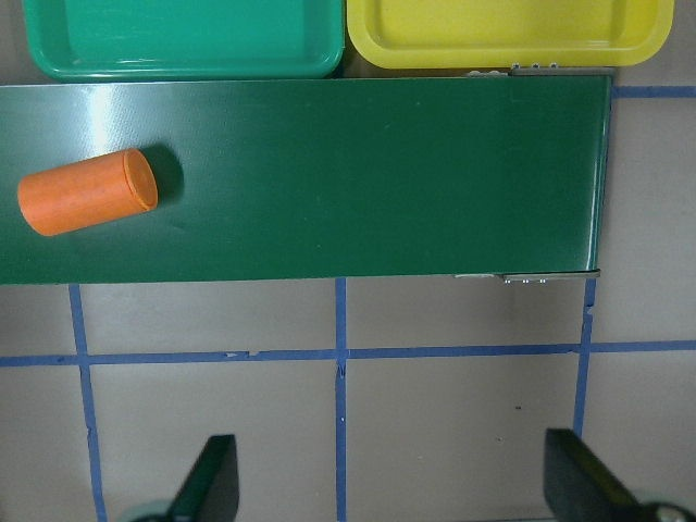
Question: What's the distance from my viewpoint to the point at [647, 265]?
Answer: Around 19 in.

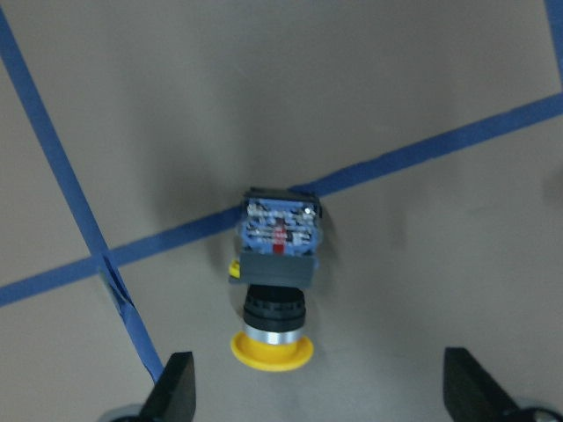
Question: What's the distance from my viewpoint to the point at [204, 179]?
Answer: Around 8 in.

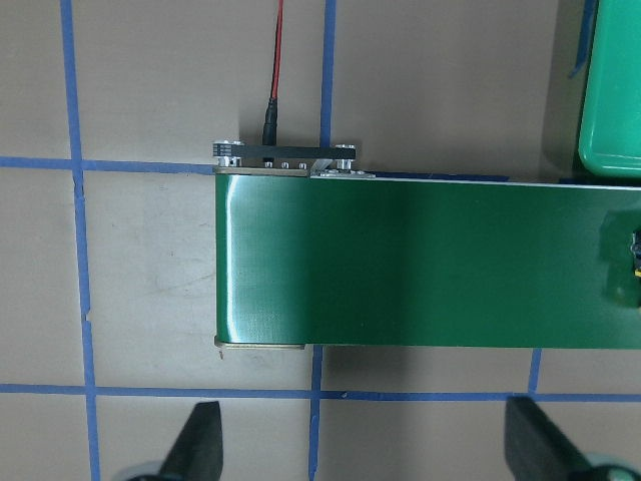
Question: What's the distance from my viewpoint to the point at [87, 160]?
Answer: Around 18 in.

